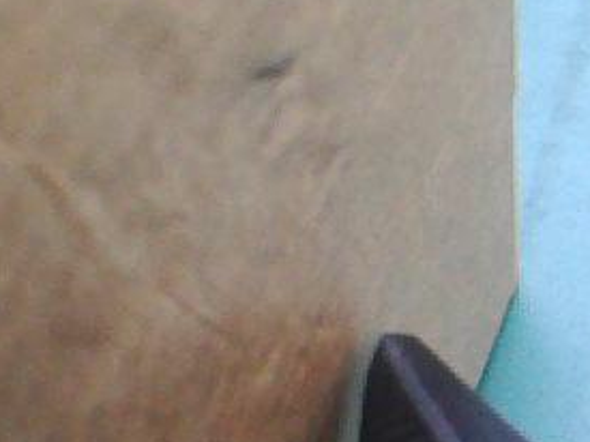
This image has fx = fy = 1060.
### Relative to the camera, is point (x=39, y=355) farther off than point (x=254, y=329)?
No

### What's the range from the camera to point (x=146, y=440)?
Roughly 3.5 inches

### Please tell me the depth of point (x=89, y=359) as seen from the camera.
Roughly 3.0 inches

### What distance is point (x=119, y=340) from the camera at?
Roughly 3.1 inches

